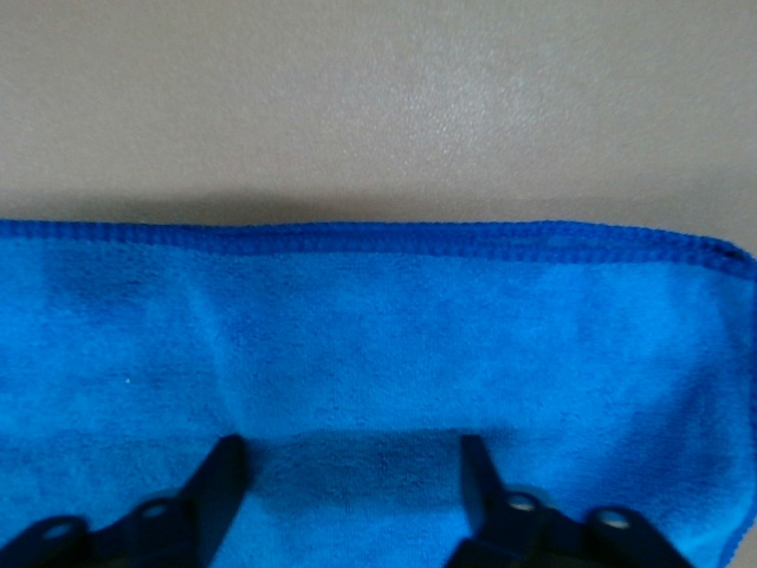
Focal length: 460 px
To center the towel at (379, 331) on the tool axis, the gripper moves one centimetre to the right and five centimetres up.
